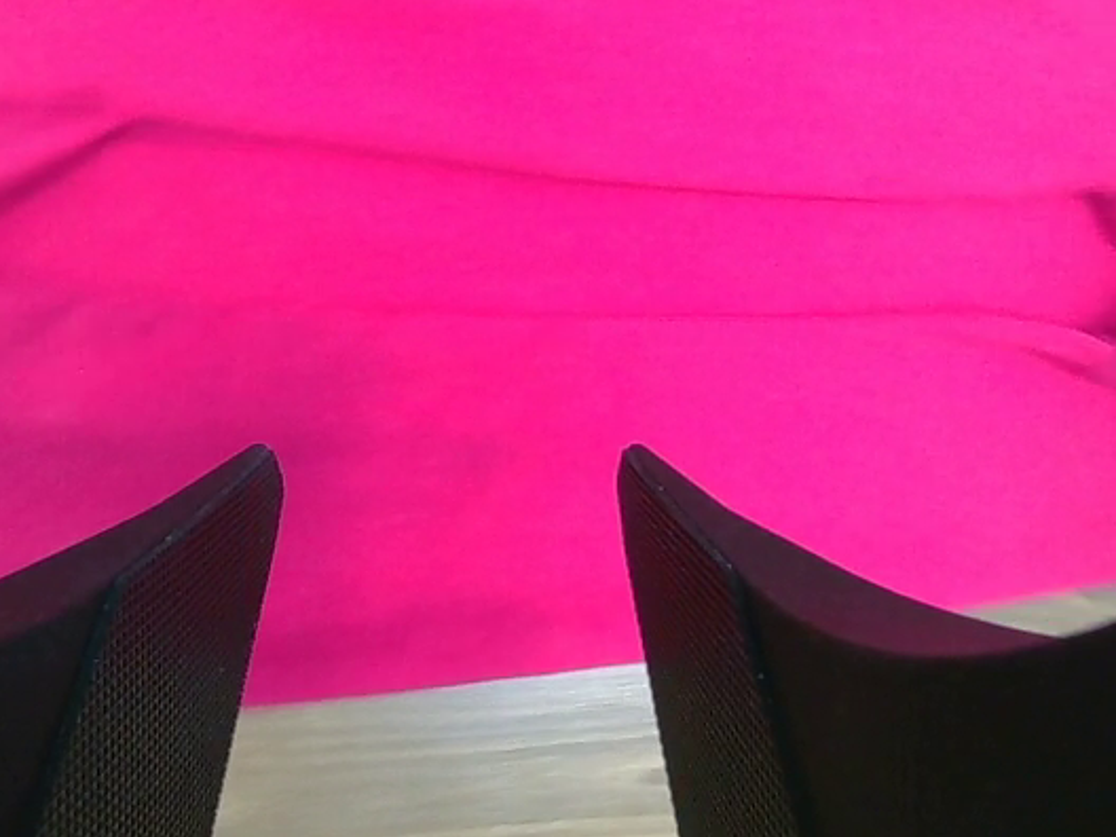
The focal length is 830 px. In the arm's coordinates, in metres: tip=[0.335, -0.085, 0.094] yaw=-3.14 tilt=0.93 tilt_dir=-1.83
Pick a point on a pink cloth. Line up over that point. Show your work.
Pink cloth: at (447, 172)
Going straight down, the gripper lands at: (359, 419)
Error right in the image: about 0.025 m
Error up in the image: about 0.070 m
Image right, in the arm's axes = (cos(yaw), sin(yaw)) = (cos(-3.14), sin(-3.14)) = (-1.000, -0.002)
Image up, in the arm's axes = (-sin(yaw), cos(yaw)) = (0.002, -1.000)
Move = error right * image right + error up * image up = 0.025 * (-1.000, -0.002) + 0.070 * (0.002, -1.000) = (-0.025, -0.070) m
New position = tip + move = (0.335, -0.085) + (-0.025, -0.070) = (0.310, -0.155) m
Length of the move = sqrt((-0.025)^2 + (-0.070)^2) = 0.074 m
Lined up before the move (within 0.02 m)? 0.074 >= 0.02, so no
